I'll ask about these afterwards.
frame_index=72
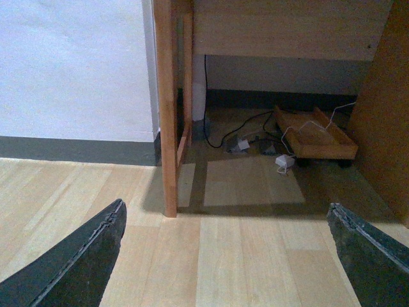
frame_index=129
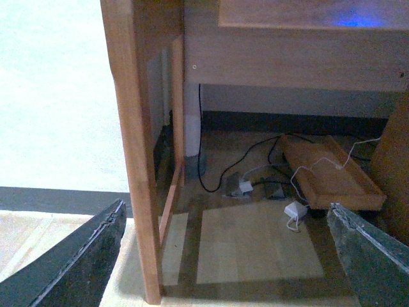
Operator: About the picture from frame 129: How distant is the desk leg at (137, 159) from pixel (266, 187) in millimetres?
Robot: 791 mm
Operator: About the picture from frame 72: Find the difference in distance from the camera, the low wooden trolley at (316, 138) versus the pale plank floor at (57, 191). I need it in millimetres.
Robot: 308 mm
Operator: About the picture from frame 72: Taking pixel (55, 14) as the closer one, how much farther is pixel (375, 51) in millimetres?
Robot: 166 mm
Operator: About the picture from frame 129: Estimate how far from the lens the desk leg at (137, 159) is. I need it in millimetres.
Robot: 403 mm
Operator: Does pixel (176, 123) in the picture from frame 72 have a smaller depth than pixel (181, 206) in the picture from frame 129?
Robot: yes
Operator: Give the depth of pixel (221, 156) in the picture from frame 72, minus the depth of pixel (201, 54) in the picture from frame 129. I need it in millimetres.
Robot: 351 mm
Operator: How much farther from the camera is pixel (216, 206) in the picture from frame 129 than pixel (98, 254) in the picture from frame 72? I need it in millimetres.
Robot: 909 mm
